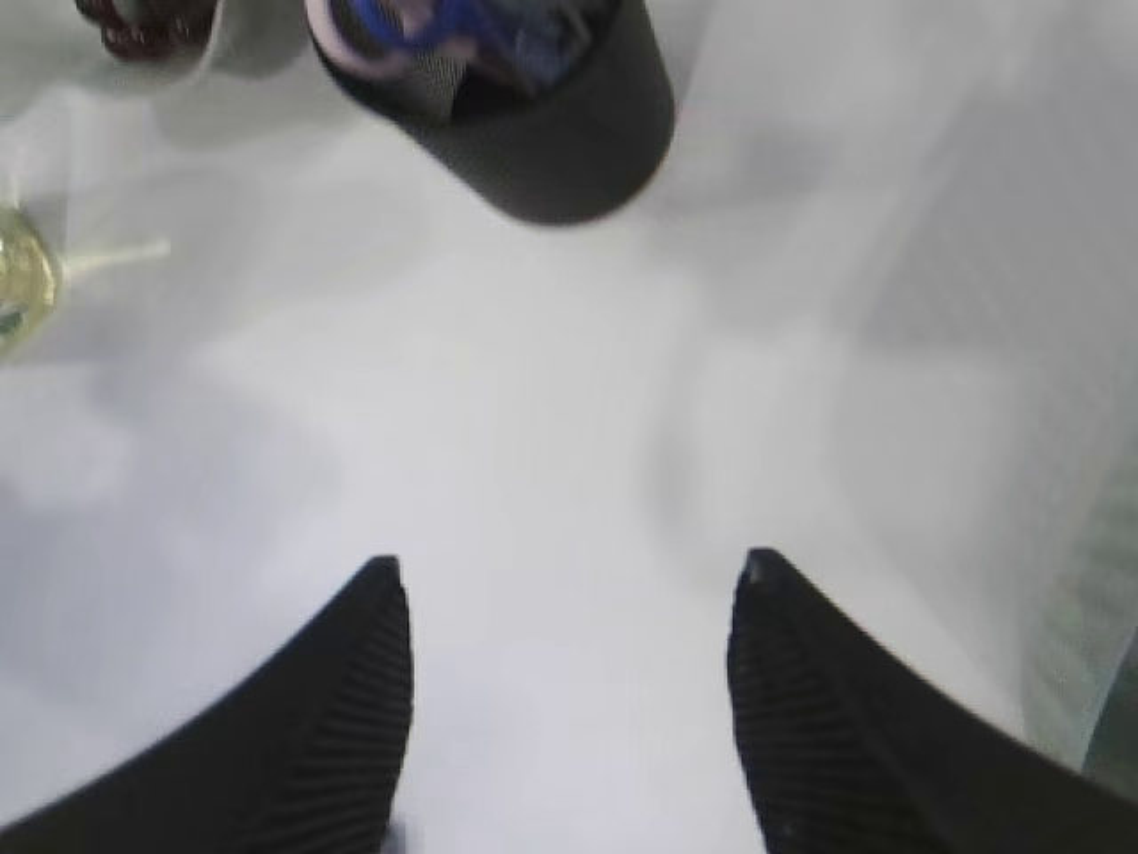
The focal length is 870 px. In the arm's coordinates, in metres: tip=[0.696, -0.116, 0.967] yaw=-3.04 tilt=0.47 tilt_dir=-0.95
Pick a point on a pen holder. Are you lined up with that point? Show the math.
Pen holder: pixel (559, 159)
Going straight down, the gripper lands at: (680, 456)
Offset right in the image ≈ -0.029 m
Offset up in the image ≈ 0.087 m
Image right, in the arm's axes = (cos(yaw), sin(yaw)) = (cos(-3.04), sin(-3.04)) = (-0.995, -0.101)
Image up, in the arm's axes = (-sin(yaw), cos(yaw)) = (0.101, -0.995)
Move = offset right · image right + offset up · image up = -0.029 · (-0.995, -0.101) + 0.087 · (0.101, -0.995) = (0.038, -0.084) m
Goal = tip + move = (0.696, -0.116) + (0.038, -0.084) = (0.734, -0.200) m
Distance to move = √(0.038² + (-0.084)²) = 0.092 m
Lined up (within 0.02 m)? 0.092 ≥ 0.02, so no
